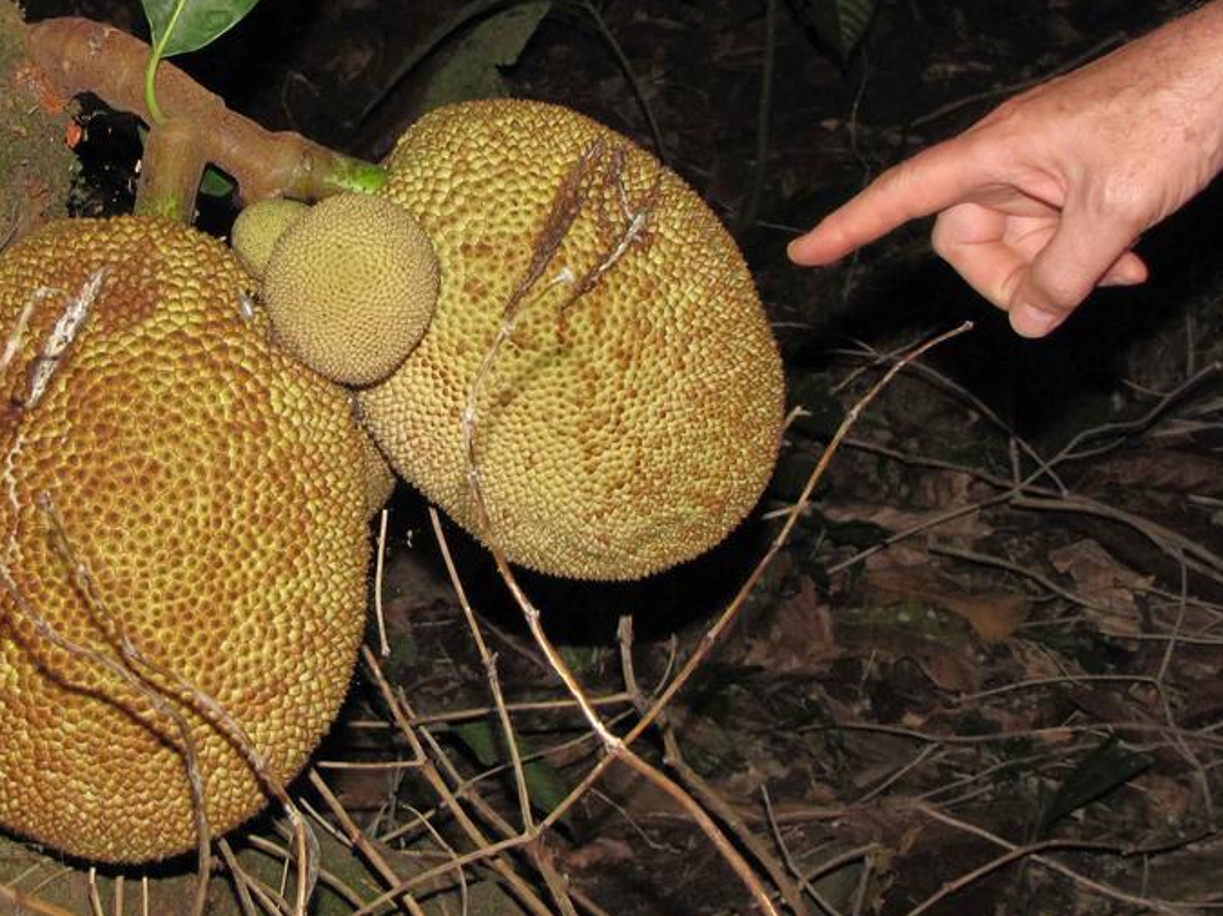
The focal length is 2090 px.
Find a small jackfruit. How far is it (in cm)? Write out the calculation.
Location: (127, 546)
Endpoints: (122, 216), (135, 858)
Size in pixels = √((135 - 122)² + (858 - 216)²) = 642 px
Actual size ≈ 22.1 cm
Depth = focal length × actual size / size in pixels = 2090 × 22.1 / 642 = 71.9 cm
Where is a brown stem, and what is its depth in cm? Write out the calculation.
Location: (180, 107)
Endpoints: (28, 40), (381, 189)
Size in pixels = √((381 - 28)² + (189 - 40)²) = 383 px
Actual size ≈ 14.8 cm
Depth = focal length × actual size / size in pixels = 2090 × 14.8 / 383 = 80.8 cm
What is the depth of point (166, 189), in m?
0.802
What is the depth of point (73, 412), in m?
0.714
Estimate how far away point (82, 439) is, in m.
0.709
